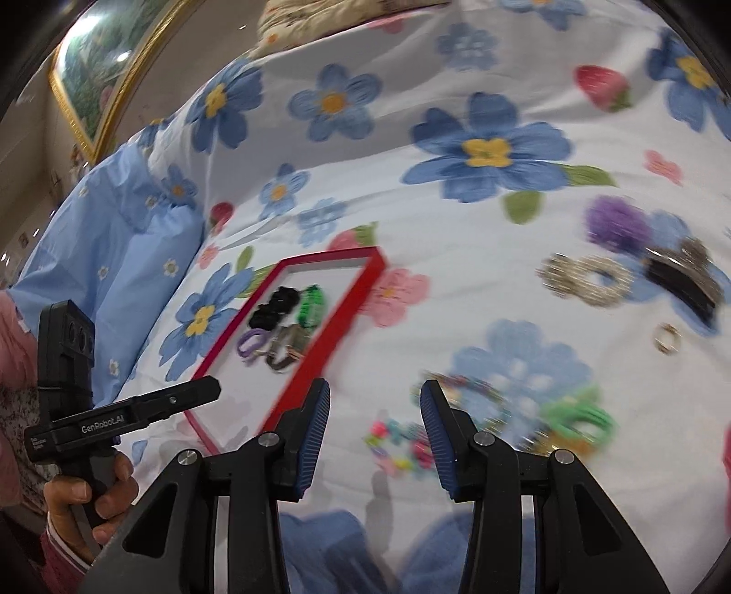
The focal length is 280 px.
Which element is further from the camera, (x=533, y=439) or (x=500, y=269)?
(x=500, y=269)

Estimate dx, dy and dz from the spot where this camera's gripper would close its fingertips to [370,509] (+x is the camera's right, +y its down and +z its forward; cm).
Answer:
(-0.2, 9.4, 2.6)

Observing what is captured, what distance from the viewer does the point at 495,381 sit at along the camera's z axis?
18.8cm

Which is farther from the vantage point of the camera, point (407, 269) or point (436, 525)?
point (407, 269)

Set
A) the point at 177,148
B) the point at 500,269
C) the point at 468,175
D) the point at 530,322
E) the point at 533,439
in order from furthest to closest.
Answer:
the point at 177,148 > the point at 468,175 > the point at 500,269 > the point at 530,322 > the point at 533,439

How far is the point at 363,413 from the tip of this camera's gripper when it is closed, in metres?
0.102

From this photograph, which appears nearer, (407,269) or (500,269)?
(500,269)

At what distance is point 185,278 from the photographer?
624 mm

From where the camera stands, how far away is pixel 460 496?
63 mm

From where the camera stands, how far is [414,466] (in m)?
0.171

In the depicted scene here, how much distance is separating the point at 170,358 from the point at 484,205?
602 mm

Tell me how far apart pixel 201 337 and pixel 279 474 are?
47.6 centimetres

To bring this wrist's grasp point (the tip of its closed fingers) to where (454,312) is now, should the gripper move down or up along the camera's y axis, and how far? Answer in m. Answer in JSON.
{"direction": "up", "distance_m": 0.038}

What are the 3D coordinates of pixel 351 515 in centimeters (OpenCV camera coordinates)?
(-1.4, 13.6, 15.4)

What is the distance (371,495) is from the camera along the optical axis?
164 millimetres

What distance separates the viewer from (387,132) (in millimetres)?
436

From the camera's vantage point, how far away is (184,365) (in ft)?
1.355

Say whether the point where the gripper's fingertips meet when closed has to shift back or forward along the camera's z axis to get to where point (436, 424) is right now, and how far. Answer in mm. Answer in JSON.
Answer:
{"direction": "back", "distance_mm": 35}

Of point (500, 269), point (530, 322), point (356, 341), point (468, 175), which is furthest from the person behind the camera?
point (468, 175)

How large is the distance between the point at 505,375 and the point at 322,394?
143 mm

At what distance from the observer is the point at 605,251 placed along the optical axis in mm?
201

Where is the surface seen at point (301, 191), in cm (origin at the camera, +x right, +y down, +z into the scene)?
(-14.3, -24.9, 52.6)

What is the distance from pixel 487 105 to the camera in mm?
355

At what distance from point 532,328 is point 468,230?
149mm

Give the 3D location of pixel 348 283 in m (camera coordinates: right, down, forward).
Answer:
(-0.028, -0.037, 0.344)

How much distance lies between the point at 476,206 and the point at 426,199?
0.266 ft

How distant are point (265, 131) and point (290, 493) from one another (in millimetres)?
627
